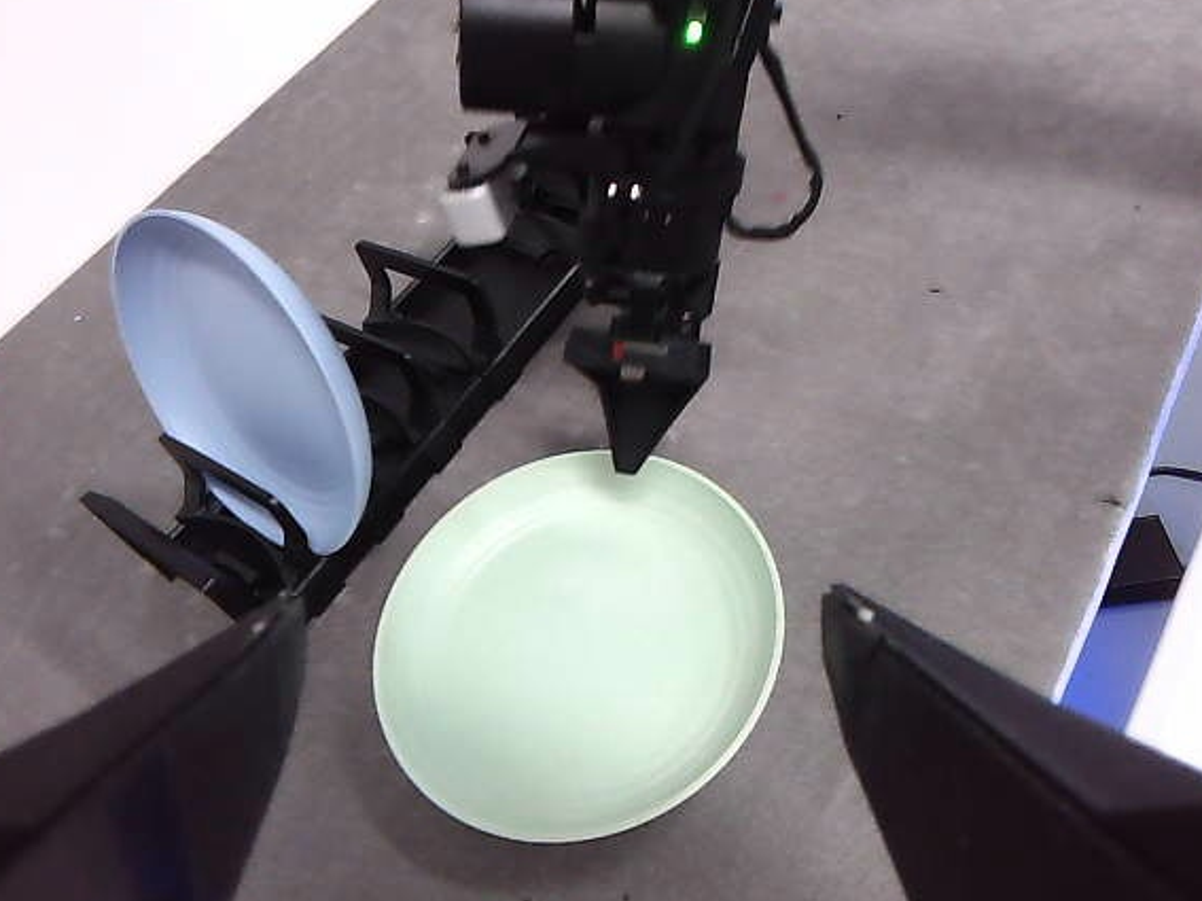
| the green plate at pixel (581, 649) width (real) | 20cm |
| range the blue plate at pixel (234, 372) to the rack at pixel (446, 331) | 14cm |
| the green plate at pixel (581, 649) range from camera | 47cm |
